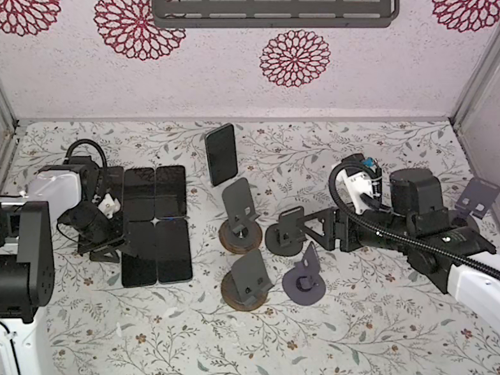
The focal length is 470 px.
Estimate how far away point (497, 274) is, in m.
0.545
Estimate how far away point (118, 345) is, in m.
0.872
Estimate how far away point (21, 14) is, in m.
1.045
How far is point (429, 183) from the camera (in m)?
0.629
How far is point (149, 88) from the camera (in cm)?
121.2
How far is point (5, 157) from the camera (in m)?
1.223
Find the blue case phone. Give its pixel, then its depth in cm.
(169, 188), 110.1 cm
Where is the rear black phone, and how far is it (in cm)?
(220, 145), 100.5 cm
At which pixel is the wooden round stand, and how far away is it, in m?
(246, 286), 0.875 m
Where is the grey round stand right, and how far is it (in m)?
(475, 199), 0.982 m
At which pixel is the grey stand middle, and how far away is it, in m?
(286, 238), 0.963 m
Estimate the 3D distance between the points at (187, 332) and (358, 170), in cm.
43.9
